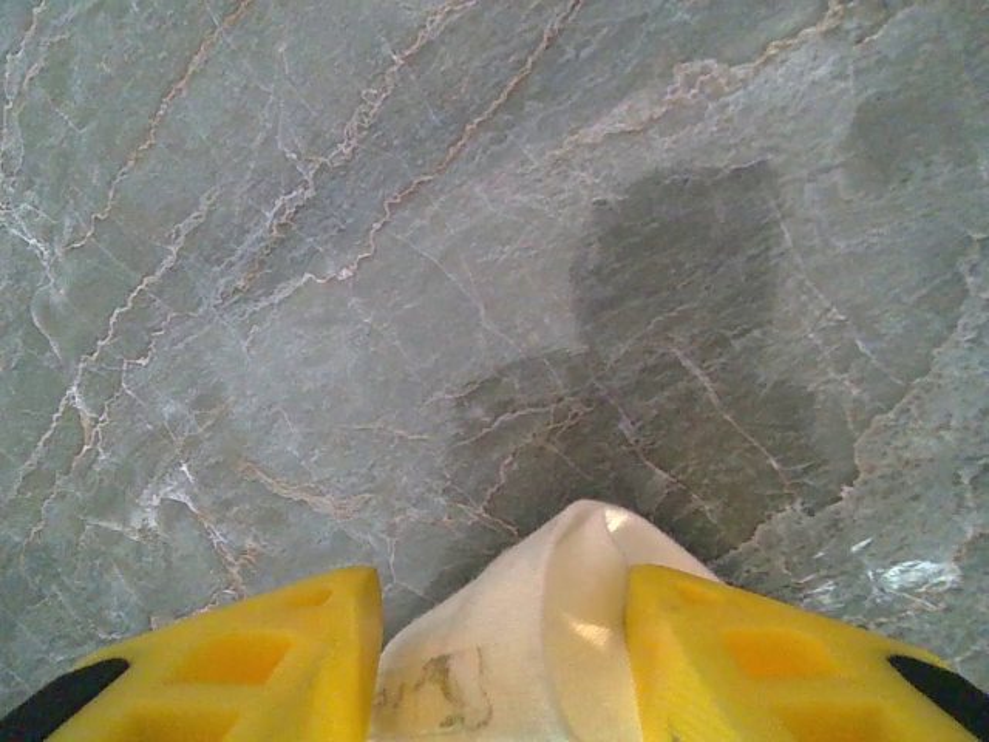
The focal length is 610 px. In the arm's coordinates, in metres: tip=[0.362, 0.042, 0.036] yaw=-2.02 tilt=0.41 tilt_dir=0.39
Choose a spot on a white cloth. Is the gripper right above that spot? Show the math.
White cloth: at (519, 657)
Spot straight below the gripper: (503, 593)
Offset right in the image ≈ 0.005 m
Offset up in the image ≈ -0.004 m
Image right, in the arm's axes = (cos(yaw), sin(yaw)) = (cos(-2.02), sin(-2.02)) = (-0.434, -0.901)
Image up, in the arm's axes = (-sin(yaw), cos(yaw)) = (0.901, -0.434)
Move = offset right × image right + offset up × image up = 0.005 × (-0.434, -0.901) + (-0.004) × (0.901, -0.434) = (-0.006, -0.003) m
Target = tip + move = (0.362, 0.042) + (-0.006, -0.003) = (0.356, 0.039) m
Length of the move = √((-0.006)² + (-0.003)²) = 0.007 m
Lined up (within 0.02 m)? 0.007 < 0.02, so yes
